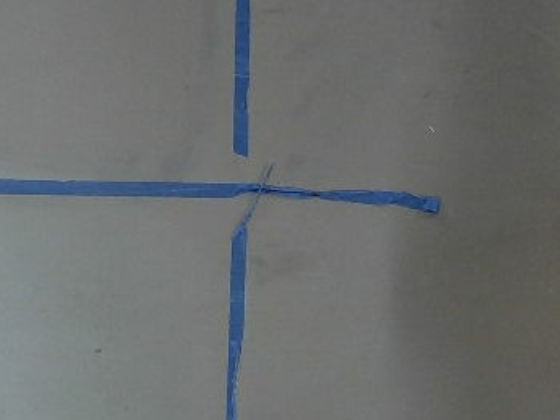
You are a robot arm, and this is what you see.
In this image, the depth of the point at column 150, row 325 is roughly 50 cm.
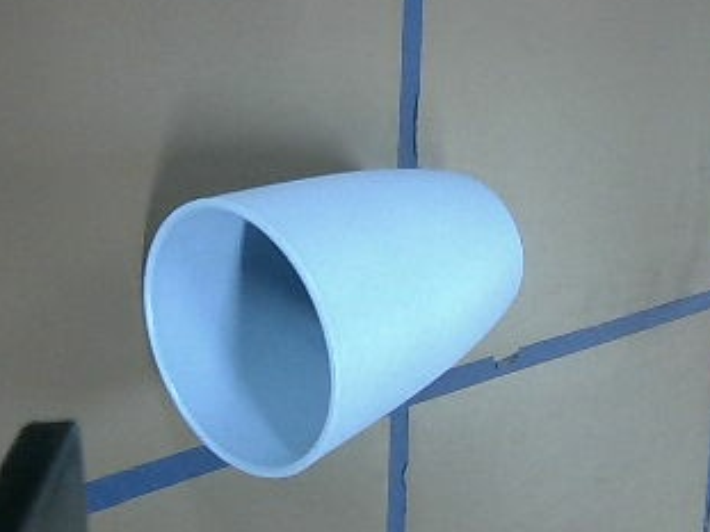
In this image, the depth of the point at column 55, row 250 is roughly 29 cm.
